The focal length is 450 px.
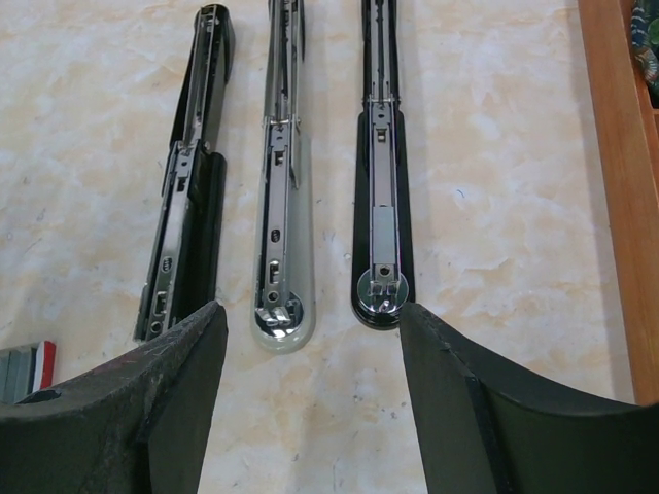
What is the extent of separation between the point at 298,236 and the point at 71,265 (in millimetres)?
157

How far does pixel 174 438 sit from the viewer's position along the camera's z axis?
0.10 meters

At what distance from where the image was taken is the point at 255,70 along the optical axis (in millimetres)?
354

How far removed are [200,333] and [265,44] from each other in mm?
314

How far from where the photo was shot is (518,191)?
279mm

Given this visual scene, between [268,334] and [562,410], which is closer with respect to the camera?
[562,410]

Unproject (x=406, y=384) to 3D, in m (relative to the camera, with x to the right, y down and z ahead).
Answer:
(0.041, 0.073, 0.237)

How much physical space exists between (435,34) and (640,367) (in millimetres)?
271

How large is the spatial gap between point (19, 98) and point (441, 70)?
13.76 inches

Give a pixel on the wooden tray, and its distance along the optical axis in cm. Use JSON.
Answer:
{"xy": [632, 206], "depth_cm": 23.7}

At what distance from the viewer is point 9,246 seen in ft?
1.01

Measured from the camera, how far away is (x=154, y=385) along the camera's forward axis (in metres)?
0.08

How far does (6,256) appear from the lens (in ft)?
1.00

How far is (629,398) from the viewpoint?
222mm

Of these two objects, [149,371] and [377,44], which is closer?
[149,371]

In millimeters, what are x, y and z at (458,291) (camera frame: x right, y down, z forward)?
(74, 26, 256)

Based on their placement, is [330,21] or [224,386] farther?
[330,21]

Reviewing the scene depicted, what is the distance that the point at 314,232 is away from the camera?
0.28 meters
